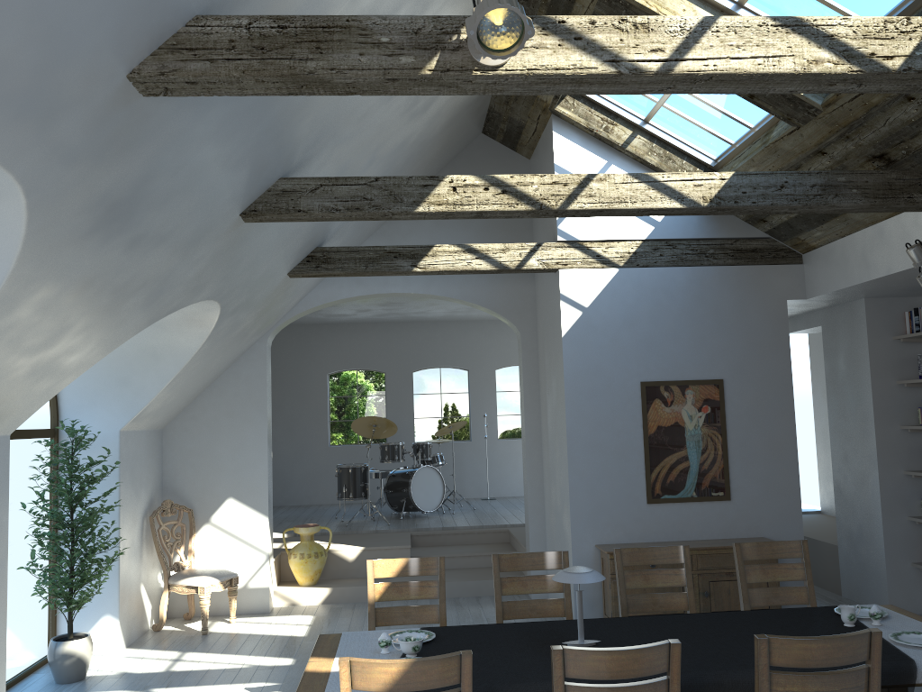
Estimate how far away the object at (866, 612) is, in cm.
411.6
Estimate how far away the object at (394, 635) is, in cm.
393.4
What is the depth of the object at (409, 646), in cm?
366.5
